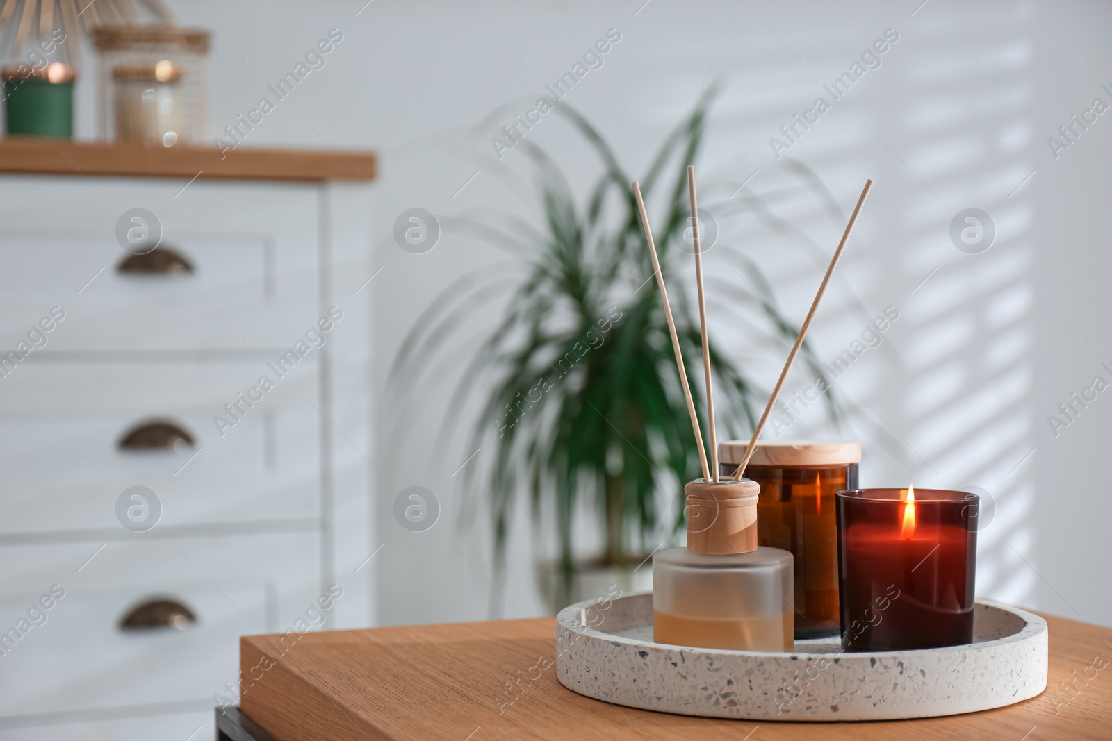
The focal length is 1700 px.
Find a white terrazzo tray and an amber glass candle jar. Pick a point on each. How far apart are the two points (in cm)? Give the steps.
White terrazzo tray: pixel (800, 671), depth ~ 87.1 cm
Amber glass candle jar: pixel (800, 514), depth ~ 99.7 cm
Difference across the image ~ 7.2 cm
Depth difference = 99.7 - 87.1 = 12.6 cm
Straight-line distance = sqrt(difference across the image**2 + depth difference**2) = sqrt(7.2**2 + 12.6**2) = 14.5 cm
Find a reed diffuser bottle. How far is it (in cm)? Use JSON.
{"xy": [723, 512], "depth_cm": 92.7}
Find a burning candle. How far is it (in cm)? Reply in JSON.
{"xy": [906, 568], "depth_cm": 91.7}
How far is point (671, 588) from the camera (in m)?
0.930
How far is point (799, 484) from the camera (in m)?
0.999
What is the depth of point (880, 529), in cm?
92.2
